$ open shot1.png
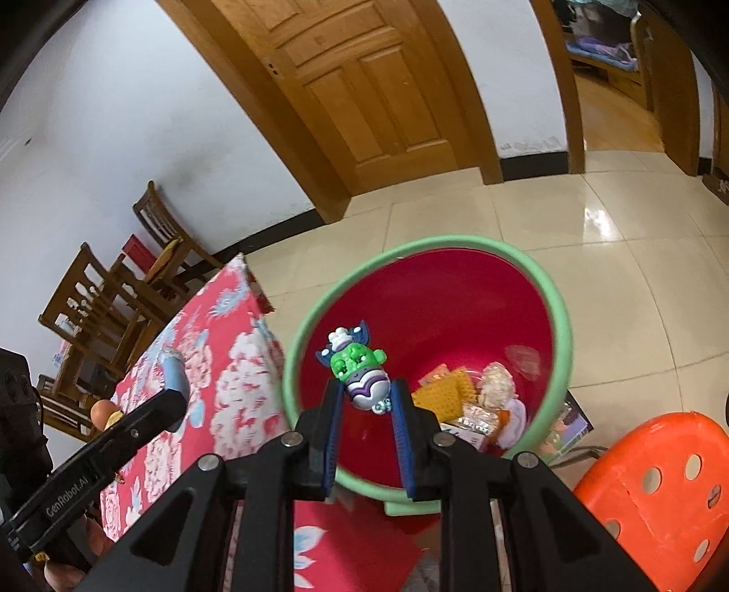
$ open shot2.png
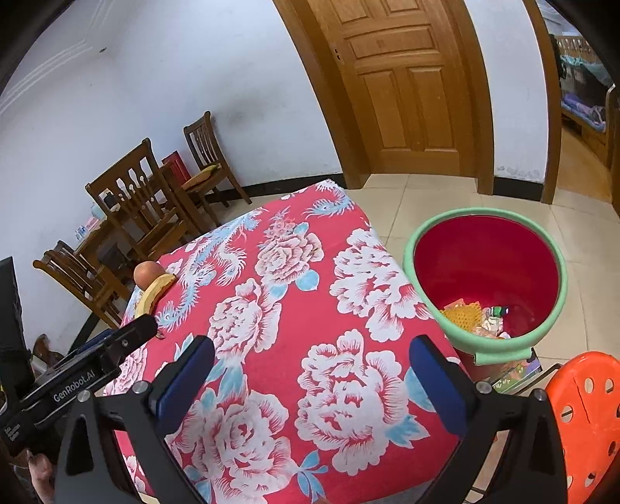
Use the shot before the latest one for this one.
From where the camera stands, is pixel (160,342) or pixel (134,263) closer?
Pixel (160,342)
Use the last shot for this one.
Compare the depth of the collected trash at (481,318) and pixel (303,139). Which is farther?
Pixel (303,139)
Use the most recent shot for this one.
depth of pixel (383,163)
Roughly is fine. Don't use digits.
Sixty inches
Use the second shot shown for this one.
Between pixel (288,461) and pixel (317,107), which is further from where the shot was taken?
Pixel (317,107)
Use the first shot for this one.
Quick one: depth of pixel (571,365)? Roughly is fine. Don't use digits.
Six inches
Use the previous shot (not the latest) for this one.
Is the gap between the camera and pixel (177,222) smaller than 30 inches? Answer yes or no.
No
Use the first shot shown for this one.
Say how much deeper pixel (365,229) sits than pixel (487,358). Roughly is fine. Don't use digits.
Thirty-seven inches
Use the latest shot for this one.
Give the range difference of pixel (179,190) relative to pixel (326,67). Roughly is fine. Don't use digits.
Eleven inches
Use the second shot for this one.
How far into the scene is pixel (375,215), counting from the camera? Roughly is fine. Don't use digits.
Fifty-one inches
